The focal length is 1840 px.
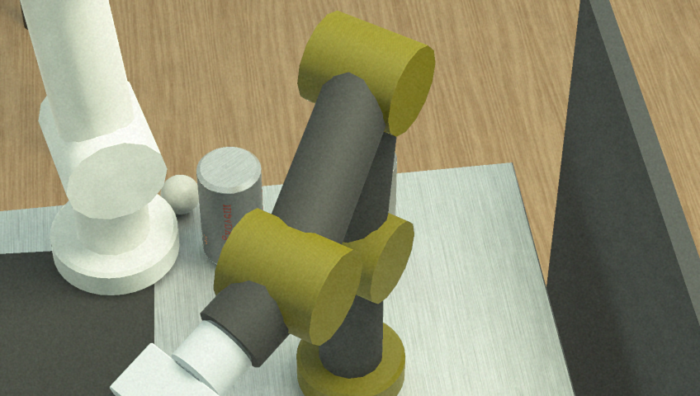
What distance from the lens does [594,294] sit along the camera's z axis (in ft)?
6.44

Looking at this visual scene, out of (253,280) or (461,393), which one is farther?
(461,393)

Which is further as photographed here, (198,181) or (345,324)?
(198,181)

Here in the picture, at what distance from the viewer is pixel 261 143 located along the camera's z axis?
10.169 ft

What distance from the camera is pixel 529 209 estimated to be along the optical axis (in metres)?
3.00

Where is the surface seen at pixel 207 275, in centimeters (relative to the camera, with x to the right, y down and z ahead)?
(-15.0, 8.1, 193.0)

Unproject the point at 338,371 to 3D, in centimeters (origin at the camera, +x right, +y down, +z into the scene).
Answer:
(-1.1, 16.9, 178.8)

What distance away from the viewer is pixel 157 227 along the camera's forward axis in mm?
1927

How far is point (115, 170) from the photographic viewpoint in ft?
5.88

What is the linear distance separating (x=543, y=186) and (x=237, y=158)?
4.050 ft

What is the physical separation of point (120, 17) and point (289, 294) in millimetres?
1978

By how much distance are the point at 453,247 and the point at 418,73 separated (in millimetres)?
435

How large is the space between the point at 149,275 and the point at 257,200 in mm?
138

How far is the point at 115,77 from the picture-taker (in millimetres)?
1740

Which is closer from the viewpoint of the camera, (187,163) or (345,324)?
(345,324)

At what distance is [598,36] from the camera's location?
1.83 meters

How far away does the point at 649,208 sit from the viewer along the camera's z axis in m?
1.70
